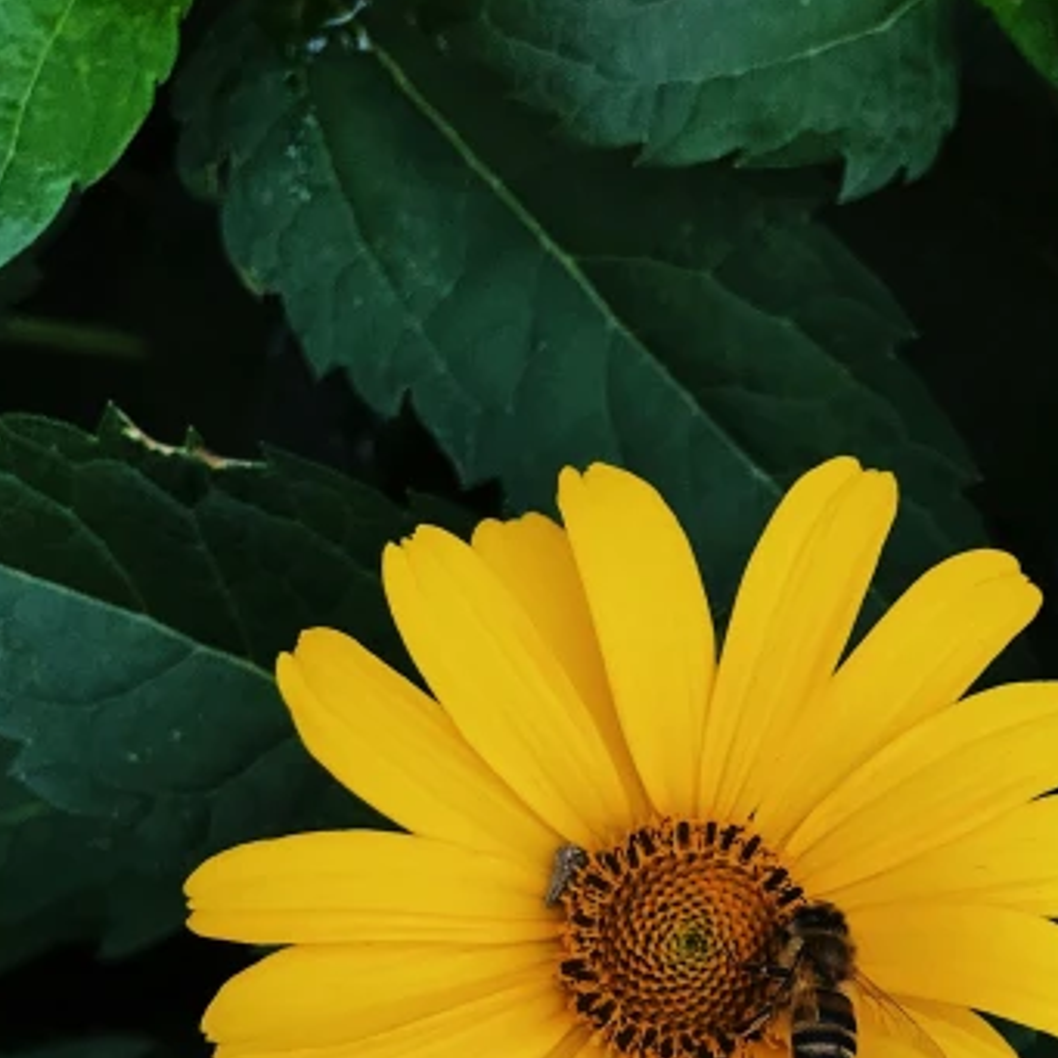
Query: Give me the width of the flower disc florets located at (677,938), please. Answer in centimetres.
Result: 1.6 cm
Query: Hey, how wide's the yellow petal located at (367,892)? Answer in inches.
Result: 0.3 in
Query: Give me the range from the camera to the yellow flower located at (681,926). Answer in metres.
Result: 0.227 m
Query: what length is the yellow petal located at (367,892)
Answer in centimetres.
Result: 2.3 cm
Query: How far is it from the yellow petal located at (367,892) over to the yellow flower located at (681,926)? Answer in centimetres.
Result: 2.4 cm
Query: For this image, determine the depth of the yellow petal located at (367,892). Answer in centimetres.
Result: 21.3 cm
